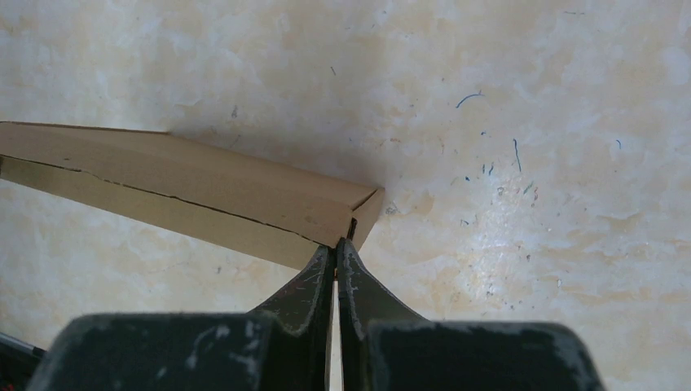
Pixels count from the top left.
How far is it, along the gripper's heading, from the fingertips to the plain brown corrugated-cardboard box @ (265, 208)? Answer in a sentence.
I'd say 2.2 cm.
teleop check: sideways distance from claw to the plain brown corrugated-cardboard box? Tell me briefly.
3.4 cm left, roughly.
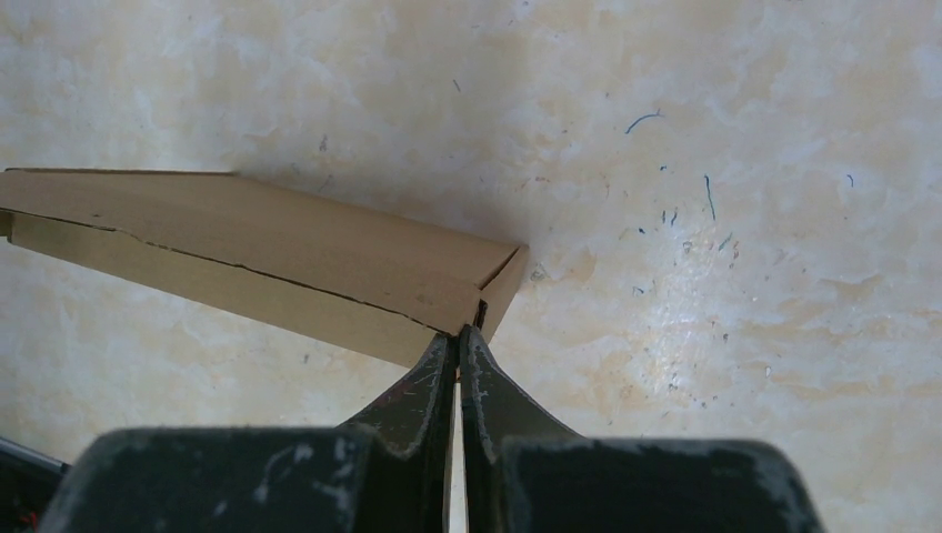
How far is it, along the gripper's heading, from the fingertips to the plain brown corrugated-cardboard box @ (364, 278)? Answer in a sentence.
I'd say 1.9 cm.
teleop check: sideways distance from claw to the plain brown corrugated-cardboard box? Tell me briefly.
3.1 cm left, roughly.
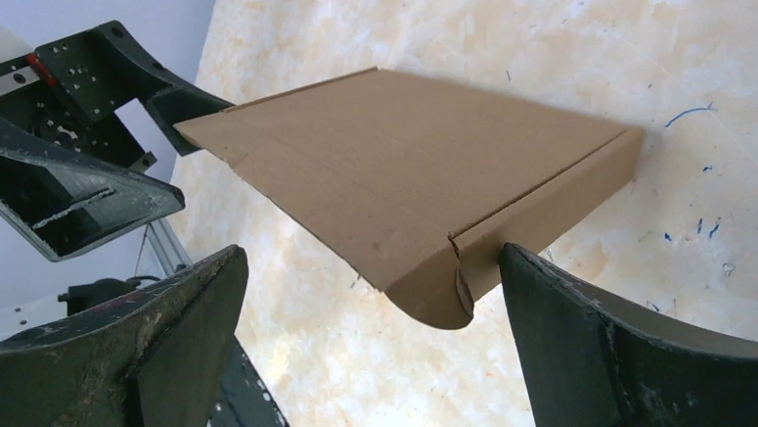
How far is it, along the gripper's heading, from the fingertips to the plain brown corrugated-cardboard box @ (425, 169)? Answer in a sentence.
I'd say 4.4 cm.
teleop check: sideways distance from claw to the plain brown corrugated-cardboard box? Tell me briefly.
2.2 cm right, roughly.
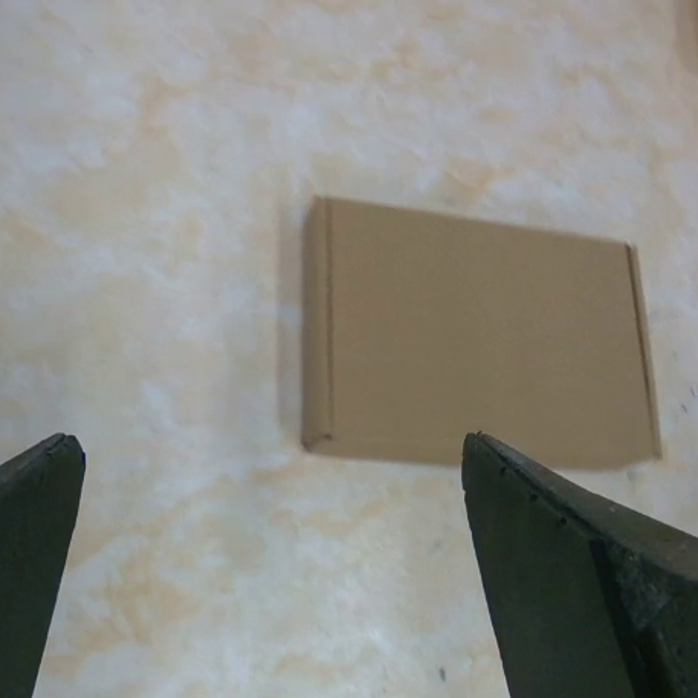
How far is it, along the gripper's heading, from the fingertips to the plain brown corrugated-cardboard box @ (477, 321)? Answer in a sentence.
I'd say 16.8 cm.
teleop check: sideways distance from claw to the plain brown corrugated-cardboard box? Tell me briefly.
11.2 cm right, roughly.
